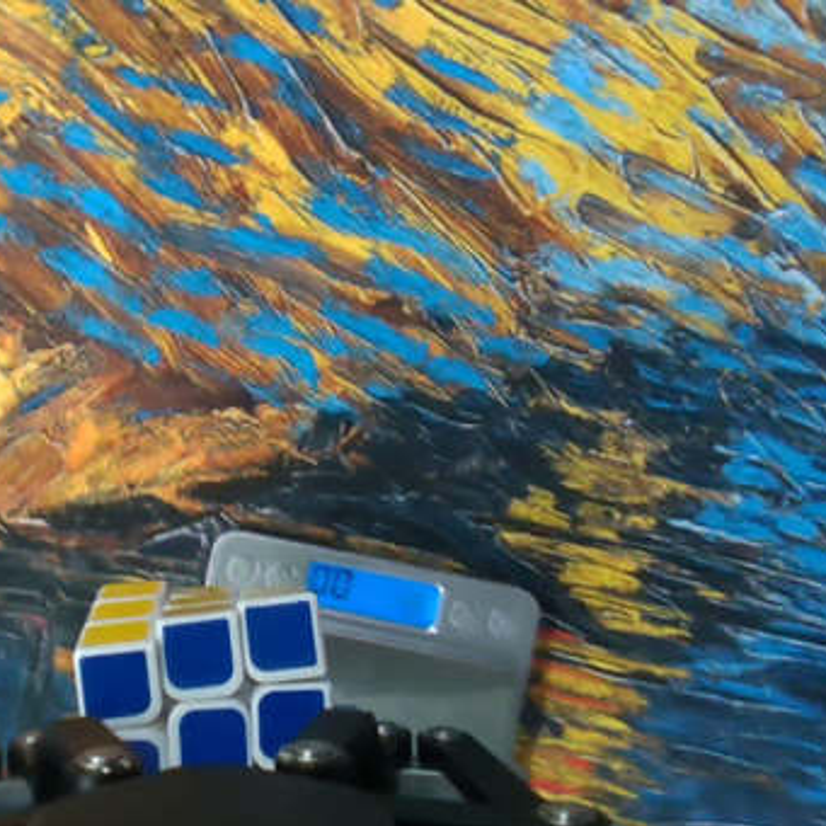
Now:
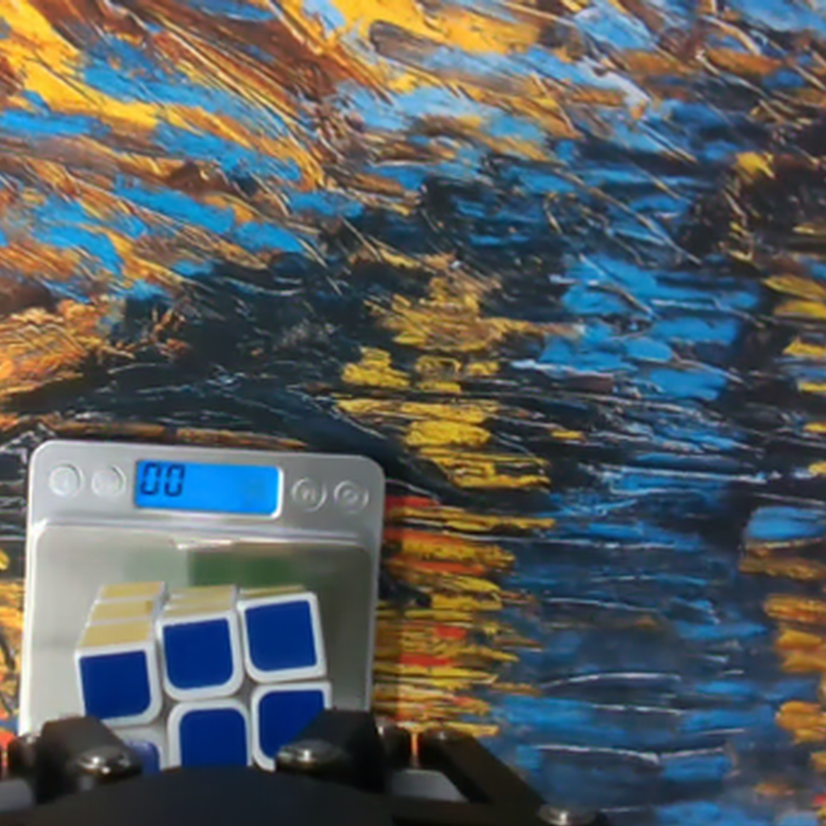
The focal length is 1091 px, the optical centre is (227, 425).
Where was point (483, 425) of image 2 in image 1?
[634, 574]
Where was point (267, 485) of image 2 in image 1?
[427, 601]
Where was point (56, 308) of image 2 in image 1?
[254, 410]
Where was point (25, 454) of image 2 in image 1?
[205, 538]
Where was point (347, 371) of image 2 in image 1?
[513, 506]
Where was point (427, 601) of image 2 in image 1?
[560, 731]
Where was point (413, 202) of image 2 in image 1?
[596, 360]
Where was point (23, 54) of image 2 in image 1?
[260, 180]
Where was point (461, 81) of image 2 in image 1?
[656, 257]
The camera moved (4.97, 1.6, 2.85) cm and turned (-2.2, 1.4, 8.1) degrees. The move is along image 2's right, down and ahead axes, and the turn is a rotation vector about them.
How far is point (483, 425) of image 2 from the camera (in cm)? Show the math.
In image 1: (634, 574)
Lens distortion: small
With the camera's turn undone = (634, 574) rotated by (2.2, -1.4, -8.1) degrees = (616, 474)
Parallax in x = 616 − 483 = 133 px
Pixels from centre = 616 − 227 = 389 px
Depth = (focal length × move right − pixels from centre × move ahead) / parallax = (1091 × 4.97 − 389 × 2.85) / 133 = (5422.27 − 1108.65) / 133 = 4313.62 / 133 = 32.4 cm
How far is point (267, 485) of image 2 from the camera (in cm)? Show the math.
In image 1: (427, 601)
Lens distortion: small
With the camera's turn undone = (427, 601) rotated by (2.2, -1.4, -8.1) degrees = (418, 530)
Parallax in x = 418 − 267 = 151 px
Pixels from centre = 418 − 227 = 191 px
Depth = (focal length × move right − pixels from centre × move ahead) / parallax = (1091 × 4.97 − 191 × 2.85) / 151 = (5422.27 − 544.35) / 151 = 4877.92 / 151 = 32.3 cm
